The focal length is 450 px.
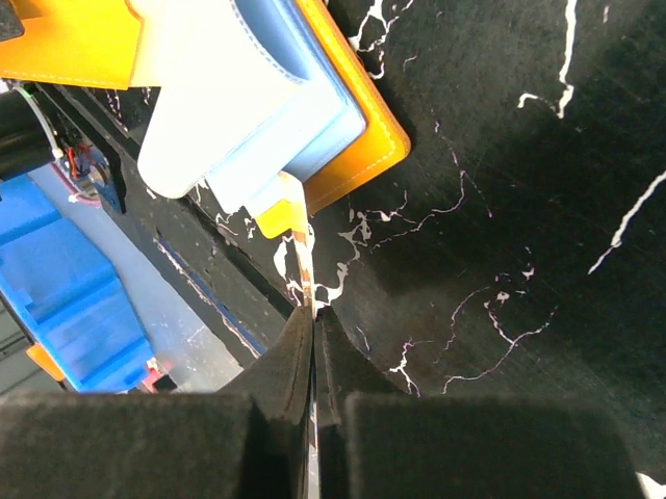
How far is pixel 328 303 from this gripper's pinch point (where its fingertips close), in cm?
6.1

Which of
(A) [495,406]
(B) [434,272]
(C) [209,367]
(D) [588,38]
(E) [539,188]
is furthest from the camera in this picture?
(C) [209,367]

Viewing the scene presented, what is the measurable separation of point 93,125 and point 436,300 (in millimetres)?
301

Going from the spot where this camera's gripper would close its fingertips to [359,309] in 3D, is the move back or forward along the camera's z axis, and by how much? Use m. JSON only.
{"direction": "forward", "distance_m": 0.045}

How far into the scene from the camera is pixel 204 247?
29.9 cm

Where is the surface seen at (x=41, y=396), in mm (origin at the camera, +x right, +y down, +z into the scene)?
(-22, 11, 33)

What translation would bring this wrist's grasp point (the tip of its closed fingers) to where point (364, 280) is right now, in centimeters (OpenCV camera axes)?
(1.9, -0.8, 3.1)

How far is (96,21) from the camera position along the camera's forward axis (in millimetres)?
153

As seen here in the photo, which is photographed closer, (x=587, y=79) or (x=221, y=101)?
(x=587, y=79)

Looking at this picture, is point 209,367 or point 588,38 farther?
point 209,367

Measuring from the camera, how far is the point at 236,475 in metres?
0.034

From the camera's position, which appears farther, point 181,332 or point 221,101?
point 181,332

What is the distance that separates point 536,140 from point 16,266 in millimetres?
602

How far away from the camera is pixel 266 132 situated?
5.25 inches

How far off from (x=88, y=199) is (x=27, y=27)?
0.334 metres

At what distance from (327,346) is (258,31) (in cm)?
8.1

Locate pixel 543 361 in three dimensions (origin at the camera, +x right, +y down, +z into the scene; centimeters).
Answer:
(6.3, 3.3, 13.5)

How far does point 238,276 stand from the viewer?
0.283 metres

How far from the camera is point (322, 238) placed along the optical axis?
185 mm

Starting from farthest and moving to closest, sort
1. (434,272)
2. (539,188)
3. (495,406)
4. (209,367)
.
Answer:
1. (209,367)
2. (434,272)
3. (539,188)
4. (495,406)

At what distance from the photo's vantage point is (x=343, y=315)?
206 mm

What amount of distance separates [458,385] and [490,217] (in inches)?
3.09

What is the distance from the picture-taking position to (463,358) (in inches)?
6.34

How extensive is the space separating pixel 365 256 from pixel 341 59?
0.074 m

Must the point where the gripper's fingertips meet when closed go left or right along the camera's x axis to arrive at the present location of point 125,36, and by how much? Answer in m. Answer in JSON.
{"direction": "left", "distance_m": 0.068}

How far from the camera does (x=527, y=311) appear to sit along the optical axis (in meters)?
0.130

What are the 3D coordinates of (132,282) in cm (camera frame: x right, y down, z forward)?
(-23.5, 3.8, 51.9)
